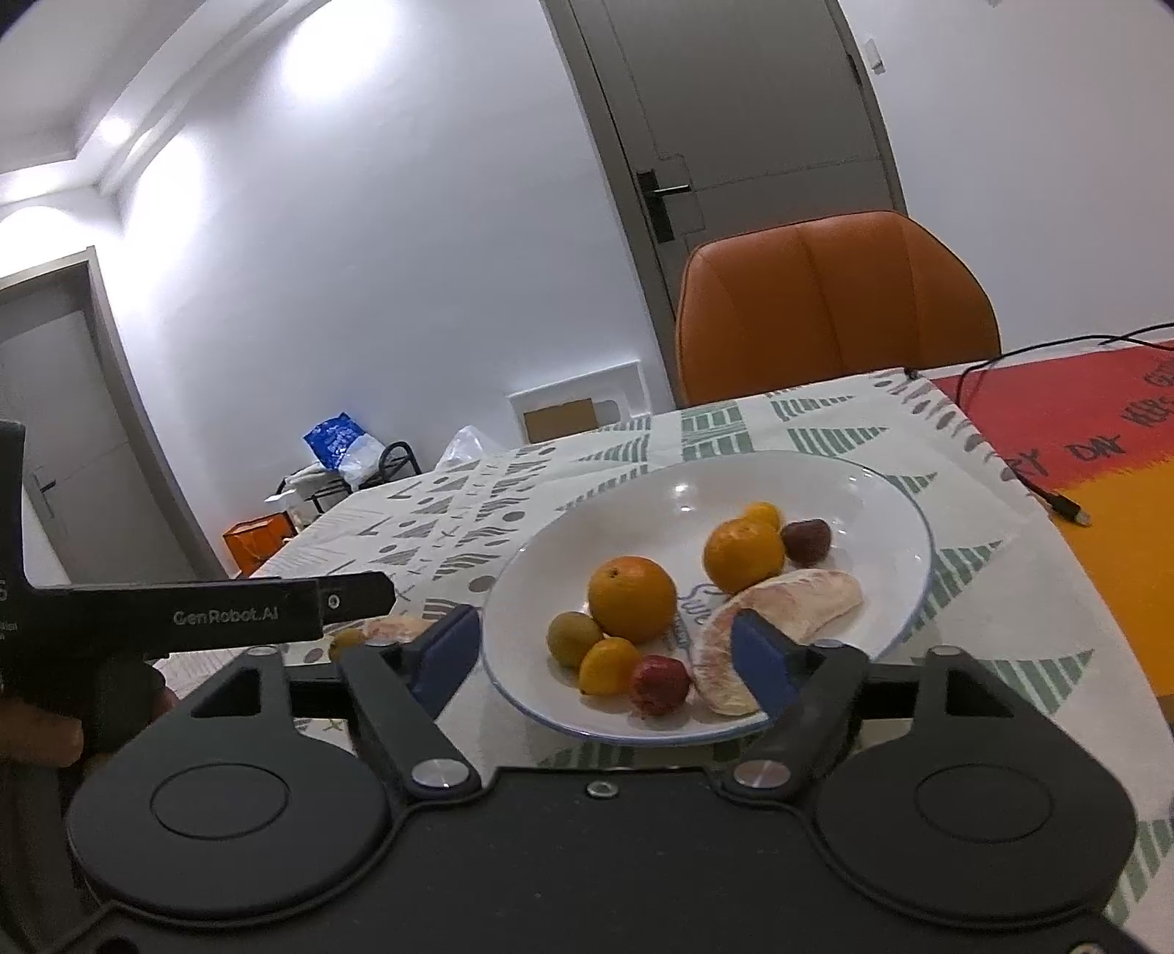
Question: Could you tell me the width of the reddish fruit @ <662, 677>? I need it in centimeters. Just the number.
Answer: 2.2

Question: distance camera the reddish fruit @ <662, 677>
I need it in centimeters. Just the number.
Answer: 19.9

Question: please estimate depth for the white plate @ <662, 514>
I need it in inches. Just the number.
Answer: 12.6

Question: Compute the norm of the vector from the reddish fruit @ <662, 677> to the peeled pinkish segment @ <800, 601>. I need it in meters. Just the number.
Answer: 0.068

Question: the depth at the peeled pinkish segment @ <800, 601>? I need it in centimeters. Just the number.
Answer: 21.7

